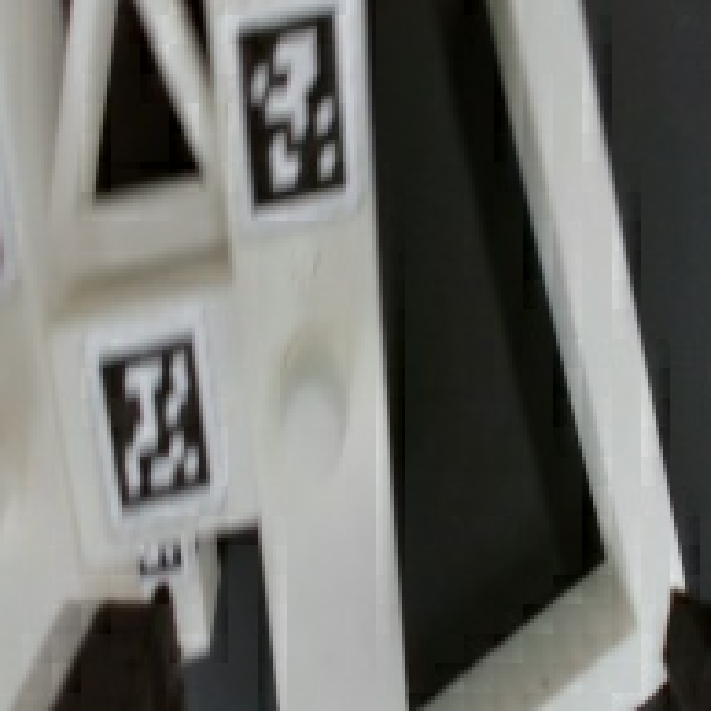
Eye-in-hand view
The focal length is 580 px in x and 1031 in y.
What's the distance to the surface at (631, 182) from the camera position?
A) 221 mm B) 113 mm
A
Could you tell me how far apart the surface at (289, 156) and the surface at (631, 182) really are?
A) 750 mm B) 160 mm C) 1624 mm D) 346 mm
B
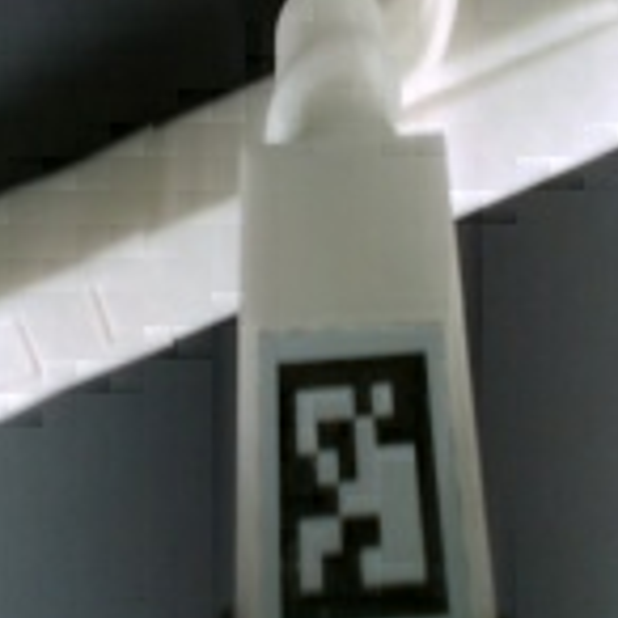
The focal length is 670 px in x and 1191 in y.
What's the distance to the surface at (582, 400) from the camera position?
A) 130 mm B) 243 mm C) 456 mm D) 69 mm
B
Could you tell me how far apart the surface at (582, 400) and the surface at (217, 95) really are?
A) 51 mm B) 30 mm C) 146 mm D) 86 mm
C
